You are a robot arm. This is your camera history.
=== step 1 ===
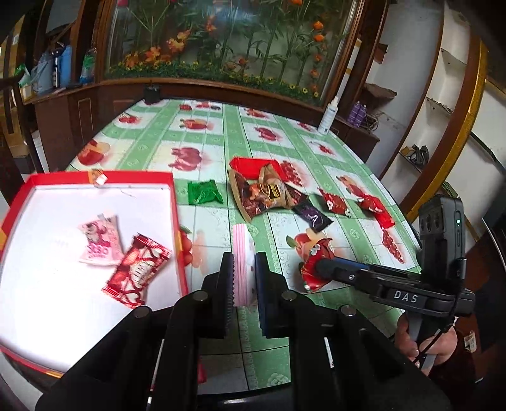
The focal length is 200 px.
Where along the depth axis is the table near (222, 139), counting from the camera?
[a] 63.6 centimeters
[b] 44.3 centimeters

b

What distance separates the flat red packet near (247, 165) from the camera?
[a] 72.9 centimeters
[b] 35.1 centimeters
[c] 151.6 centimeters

b

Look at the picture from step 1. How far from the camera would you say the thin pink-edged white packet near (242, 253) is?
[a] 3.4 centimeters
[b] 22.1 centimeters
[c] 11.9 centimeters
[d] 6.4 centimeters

c

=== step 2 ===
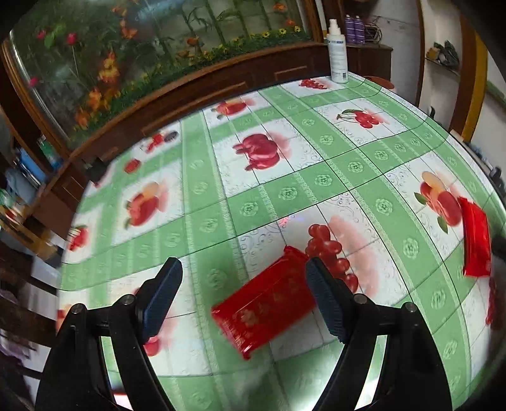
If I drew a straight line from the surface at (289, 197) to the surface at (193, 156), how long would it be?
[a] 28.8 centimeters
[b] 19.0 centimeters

b

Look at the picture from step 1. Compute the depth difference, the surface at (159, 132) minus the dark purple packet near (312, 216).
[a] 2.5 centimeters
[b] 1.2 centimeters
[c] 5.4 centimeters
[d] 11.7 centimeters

d

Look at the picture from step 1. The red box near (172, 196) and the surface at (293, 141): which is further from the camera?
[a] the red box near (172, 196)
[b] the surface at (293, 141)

b

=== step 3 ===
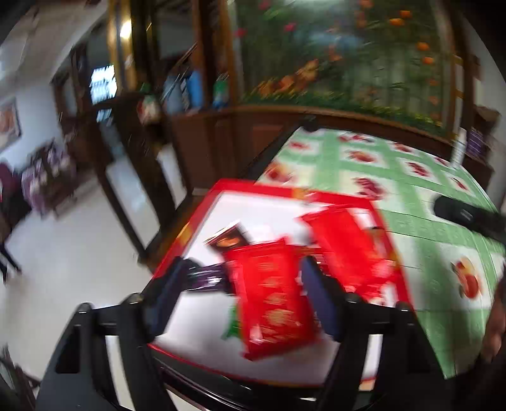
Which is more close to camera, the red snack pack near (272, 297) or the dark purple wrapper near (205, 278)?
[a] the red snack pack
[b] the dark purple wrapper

a

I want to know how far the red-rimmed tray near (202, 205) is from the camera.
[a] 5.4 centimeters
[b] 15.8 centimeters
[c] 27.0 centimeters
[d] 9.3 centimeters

c

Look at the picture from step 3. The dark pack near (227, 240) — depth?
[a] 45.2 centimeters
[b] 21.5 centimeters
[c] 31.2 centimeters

b

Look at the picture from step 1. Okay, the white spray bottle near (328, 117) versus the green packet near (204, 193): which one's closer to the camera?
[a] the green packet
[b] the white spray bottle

a

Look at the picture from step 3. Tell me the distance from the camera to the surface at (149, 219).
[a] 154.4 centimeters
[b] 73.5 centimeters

a

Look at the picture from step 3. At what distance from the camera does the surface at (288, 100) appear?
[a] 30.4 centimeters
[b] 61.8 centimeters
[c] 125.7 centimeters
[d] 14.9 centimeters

c

